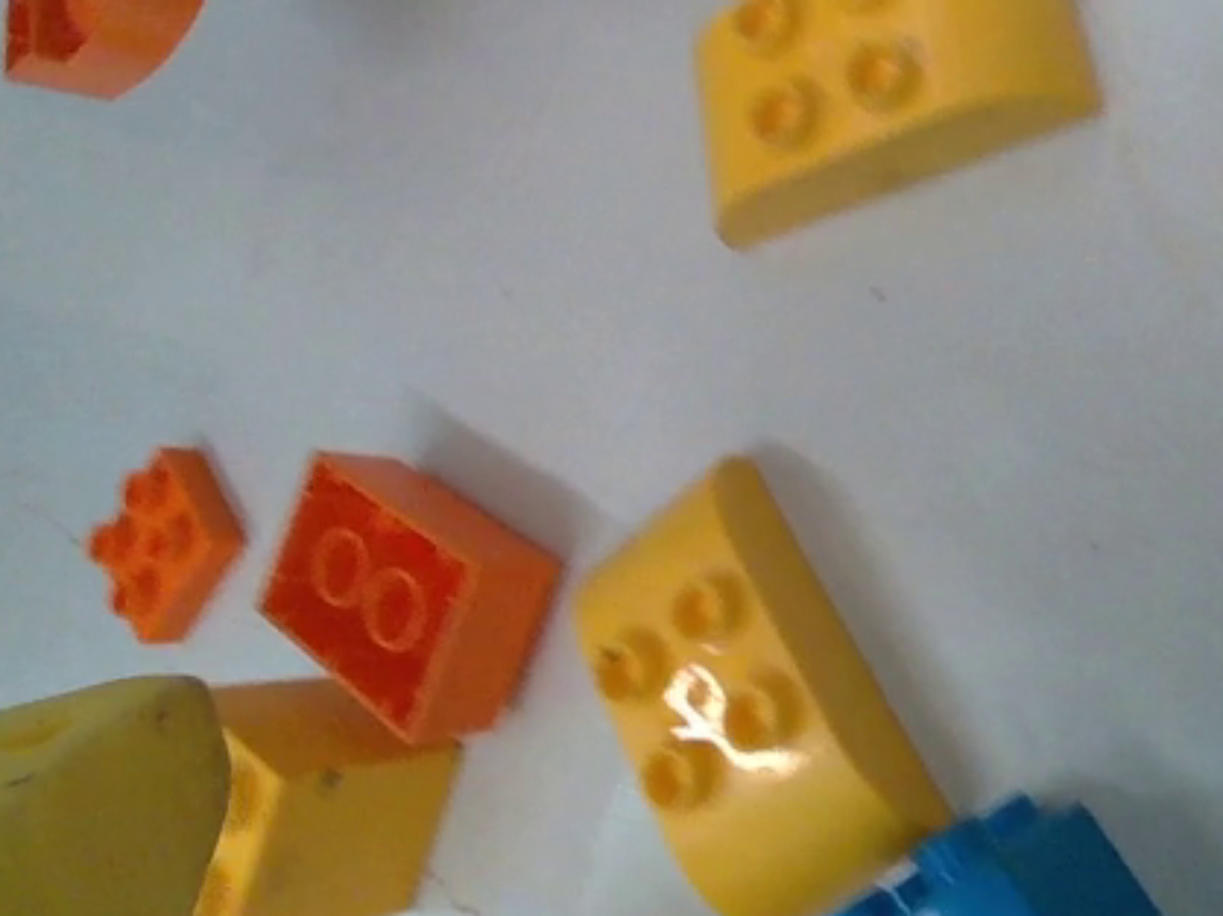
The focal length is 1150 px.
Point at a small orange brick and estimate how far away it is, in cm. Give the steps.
Position in the image: (174, 539)
Endpoints: (120, 613), (212, 470)
Size in the image = √((212 − 120)² + (613 − 470)²) = 170 px
Physical size ≈ 3.6 cm
Distance from the camera = focal length × physical size ÷ size in the image = 1150 × 3.6 ÷ 170 = 24.4 cm
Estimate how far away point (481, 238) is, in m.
0.227
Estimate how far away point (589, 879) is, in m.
0.187
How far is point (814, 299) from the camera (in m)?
0.184
